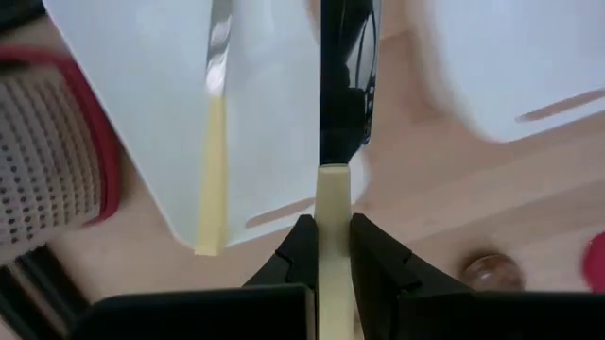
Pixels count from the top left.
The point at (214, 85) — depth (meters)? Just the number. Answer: 0.221
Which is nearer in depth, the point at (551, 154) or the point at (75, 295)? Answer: point at (551, 154)
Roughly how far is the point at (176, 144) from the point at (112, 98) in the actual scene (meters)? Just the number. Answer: 0.044
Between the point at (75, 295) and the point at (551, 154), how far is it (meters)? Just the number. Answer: 0.489
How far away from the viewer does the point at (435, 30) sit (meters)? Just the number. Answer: 0.229
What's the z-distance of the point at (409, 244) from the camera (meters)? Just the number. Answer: 0.301
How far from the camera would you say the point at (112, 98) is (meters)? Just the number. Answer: 0.180
